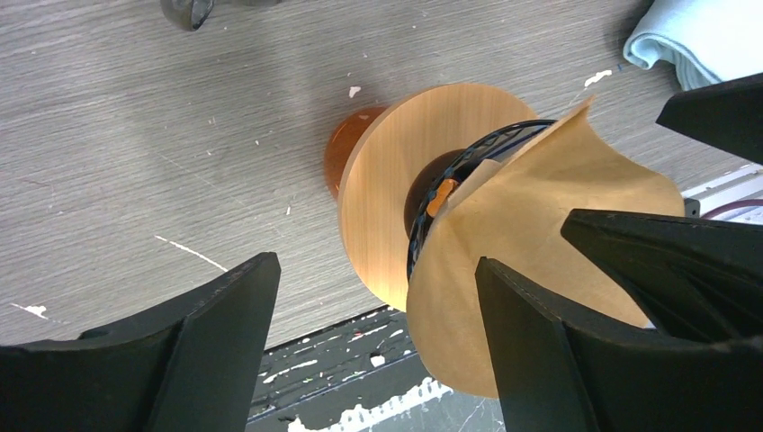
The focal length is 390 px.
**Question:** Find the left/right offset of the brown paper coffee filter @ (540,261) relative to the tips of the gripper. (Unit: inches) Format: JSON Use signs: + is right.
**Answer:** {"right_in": 2.3}

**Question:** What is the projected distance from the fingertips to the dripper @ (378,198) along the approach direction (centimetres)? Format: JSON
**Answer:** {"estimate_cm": 3.9}

